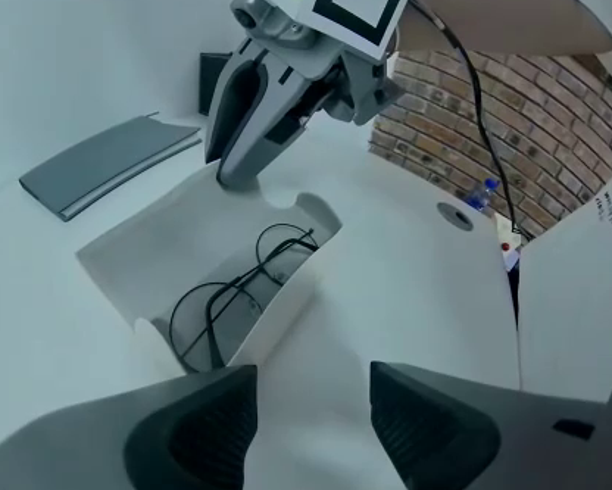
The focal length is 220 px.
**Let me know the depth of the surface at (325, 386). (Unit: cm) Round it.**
11 centimetres or so.

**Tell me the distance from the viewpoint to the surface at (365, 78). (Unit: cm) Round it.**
The camera is 12 centimetres from the surface at (365, 78).

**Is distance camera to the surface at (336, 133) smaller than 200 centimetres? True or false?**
True.

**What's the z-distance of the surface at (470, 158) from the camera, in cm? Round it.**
I'd estimate 78 centimetres.

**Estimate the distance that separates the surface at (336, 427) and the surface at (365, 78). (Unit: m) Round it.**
It's about 0.21 metres.

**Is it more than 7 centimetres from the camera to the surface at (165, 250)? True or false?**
True.

